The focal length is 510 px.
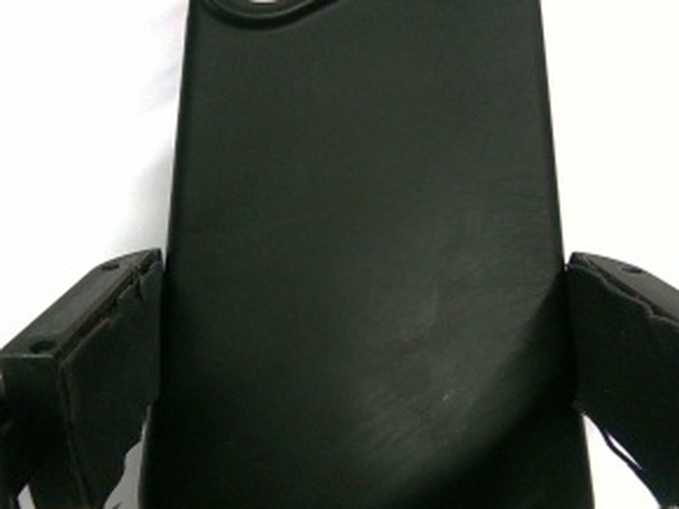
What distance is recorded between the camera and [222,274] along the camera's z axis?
0.09m

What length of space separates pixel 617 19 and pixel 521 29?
0.458 feet

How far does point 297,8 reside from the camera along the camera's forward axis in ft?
0.31

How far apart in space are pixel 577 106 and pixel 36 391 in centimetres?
18.9

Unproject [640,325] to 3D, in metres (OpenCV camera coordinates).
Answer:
(0.042, 0.010, 0.072)

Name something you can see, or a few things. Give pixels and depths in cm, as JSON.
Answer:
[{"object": "case", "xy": [358, 274], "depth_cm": 8.4}]

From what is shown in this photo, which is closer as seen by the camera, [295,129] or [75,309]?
[75,309]

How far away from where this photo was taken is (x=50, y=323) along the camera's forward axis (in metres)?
0.07

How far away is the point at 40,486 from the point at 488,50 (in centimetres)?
10.3

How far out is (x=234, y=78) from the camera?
0.09 meters

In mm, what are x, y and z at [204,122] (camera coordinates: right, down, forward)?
(-25, -24, 91)

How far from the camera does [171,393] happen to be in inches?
3.26

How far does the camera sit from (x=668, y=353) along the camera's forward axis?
6.8 cm

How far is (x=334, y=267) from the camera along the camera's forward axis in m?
0.09

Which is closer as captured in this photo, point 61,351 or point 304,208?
point 61,351

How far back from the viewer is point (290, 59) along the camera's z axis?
94 mm
